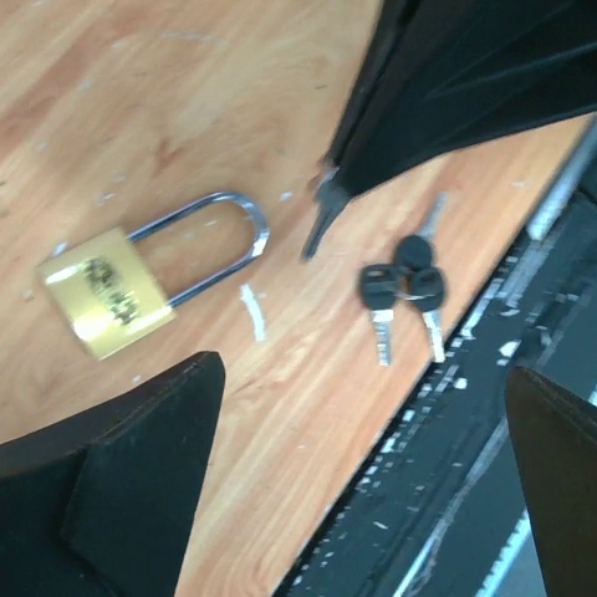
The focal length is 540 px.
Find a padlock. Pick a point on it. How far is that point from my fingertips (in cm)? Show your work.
Where the fingertips would meet: pixel (362, 371), depth ~ 14.9 cm
Padlock: pixel (105, 289), depth ~ 27.3 cm
Forward = object depth - fingertip depth = 27.3 - 14.9 = 12.4 cm
Right of the fingertips ~ -13.2 cm
Down from the fingertips ~ -2.6 cm
Straight-line distance = sqrt(forward**2 + right**2 + down**2) = sqrt(12.4**2 + (-13.2)**2 + (-2.6)**2) = 18.3 cm
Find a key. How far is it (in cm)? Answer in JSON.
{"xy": [379, 276], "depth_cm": 33.8}
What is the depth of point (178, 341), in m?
0.30
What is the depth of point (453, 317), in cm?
36.0
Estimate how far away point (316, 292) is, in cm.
32.7
